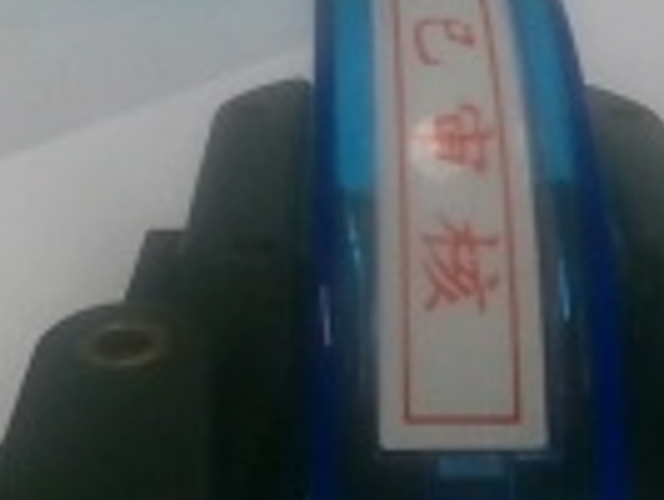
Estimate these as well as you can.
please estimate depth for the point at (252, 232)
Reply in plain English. In camera coordinates, the point at (252, 232) has a depth of 8.0 centimeters.
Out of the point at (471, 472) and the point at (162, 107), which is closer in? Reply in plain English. Of the point at (471, 472) and the point at (162, 107), the one in front from the camera's view is the point at (471, 472).
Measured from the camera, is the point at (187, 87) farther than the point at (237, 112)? Yes.
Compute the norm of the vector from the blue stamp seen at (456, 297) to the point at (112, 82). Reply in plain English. The blue stamp seen at (456, 297) and the point at (112, 82) sit about 7.8 centimeters from each other.
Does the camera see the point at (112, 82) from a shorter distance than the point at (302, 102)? No.
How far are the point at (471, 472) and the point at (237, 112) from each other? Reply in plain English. The actual distance between the point at (471, 472) and the point at (237, 112) is close to 3.8 centimeters.
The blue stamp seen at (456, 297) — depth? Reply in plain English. In this image, the depth of the blue stamp seen at (456, 297) is roughly 8.0 centimeters.
